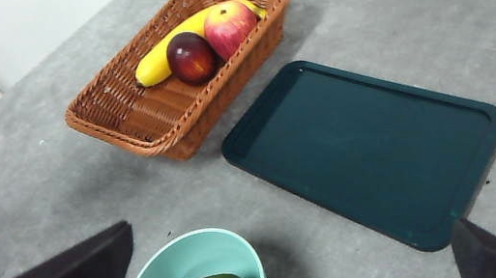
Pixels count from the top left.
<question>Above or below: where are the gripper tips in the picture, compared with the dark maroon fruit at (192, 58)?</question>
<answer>Below</answer>
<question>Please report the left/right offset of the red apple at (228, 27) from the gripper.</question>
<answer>7.7 cm to the left</answer>
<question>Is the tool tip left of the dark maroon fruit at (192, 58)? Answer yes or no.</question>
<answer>No</answer>
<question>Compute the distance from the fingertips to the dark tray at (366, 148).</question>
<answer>32.4 cm</answer>
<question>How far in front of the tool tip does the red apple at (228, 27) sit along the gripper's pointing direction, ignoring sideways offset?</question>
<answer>43.7 cm</answer>
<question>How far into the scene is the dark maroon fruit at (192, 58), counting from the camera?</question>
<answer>53.4 cm</answer>
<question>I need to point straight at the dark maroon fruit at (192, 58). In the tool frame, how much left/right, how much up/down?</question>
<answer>12.1 cm to the left; 4.0 cm down</answer>
